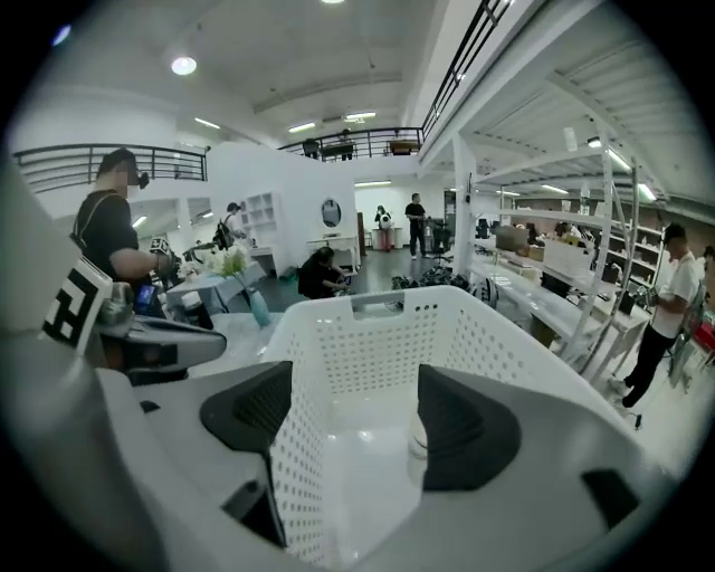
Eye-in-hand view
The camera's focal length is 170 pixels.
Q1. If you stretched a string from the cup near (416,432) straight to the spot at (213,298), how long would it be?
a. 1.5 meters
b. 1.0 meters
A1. a

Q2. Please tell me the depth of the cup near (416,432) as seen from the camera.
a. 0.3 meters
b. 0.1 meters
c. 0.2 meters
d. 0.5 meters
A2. c

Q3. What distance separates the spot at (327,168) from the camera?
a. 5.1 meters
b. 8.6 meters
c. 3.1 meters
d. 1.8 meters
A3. c

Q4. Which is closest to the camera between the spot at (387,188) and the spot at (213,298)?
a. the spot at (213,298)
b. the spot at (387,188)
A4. a

